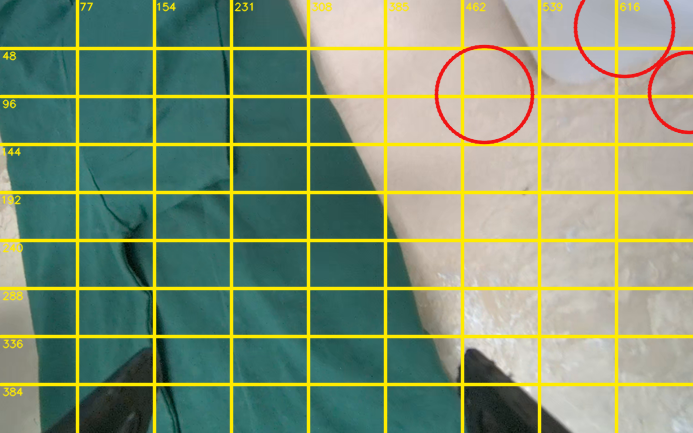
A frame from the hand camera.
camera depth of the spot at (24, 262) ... 22.3 centimeters
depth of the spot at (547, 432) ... 7.3 centimeters
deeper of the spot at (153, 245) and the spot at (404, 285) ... The spot at (153, 245)
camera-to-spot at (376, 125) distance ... 18.0 centimeters
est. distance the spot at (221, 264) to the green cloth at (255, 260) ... 2.4 centimeters
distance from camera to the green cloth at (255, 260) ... 18.5 centimeters
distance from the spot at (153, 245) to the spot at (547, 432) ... 21.7 centimeters
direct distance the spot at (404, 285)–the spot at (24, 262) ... 29.7 centimeters
